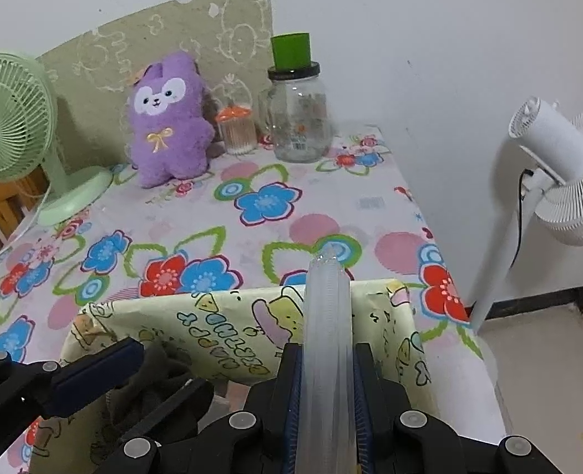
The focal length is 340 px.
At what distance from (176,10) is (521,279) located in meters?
1.16

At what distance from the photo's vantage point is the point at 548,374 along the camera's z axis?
825 millimetres

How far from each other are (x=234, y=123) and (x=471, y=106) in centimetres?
44.6

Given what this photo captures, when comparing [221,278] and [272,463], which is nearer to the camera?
[272,463]

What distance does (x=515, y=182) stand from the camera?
0.67 metres

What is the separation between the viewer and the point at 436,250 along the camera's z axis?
1.064 ft

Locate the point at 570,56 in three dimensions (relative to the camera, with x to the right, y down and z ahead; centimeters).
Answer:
(56.2, -40.4, 46.0)

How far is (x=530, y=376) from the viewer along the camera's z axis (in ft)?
2.76

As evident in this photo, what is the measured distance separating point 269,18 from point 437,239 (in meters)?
0.61

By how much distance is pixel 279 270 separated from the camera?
1.077 ft

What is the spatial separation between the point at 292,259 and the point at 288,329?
15.7 cm

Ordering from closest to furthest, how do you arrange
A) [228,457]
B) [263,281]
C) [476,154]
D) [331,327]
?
[228,457], [331,327], [263,281], [476,154]

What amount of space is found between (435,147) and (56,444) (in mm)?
714

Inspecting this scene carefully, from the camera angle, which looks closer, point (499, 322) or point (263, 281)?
point (263, 281)

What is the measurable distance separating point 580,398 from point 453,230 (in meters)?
0.76

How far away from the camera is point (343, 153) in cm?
50.7

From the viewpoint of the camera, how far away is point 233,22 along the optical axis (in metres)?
0.49

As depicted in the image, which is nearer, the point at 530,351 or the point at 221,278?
the point at 221,278

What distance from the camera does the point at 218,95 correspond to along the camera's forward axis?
57.0 cm

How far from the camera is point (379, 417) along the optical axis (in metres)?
0.07

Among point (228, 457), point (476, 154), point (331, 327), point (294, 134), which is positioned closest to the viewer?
point (228, 457)

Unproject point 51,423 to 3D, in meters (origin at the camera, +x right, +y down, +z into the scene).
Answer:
(-0.131, 0.092, 0.128)

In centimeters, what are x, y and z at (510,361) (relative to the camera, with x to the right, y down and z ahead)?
(71.4, 39.8, 90.1)
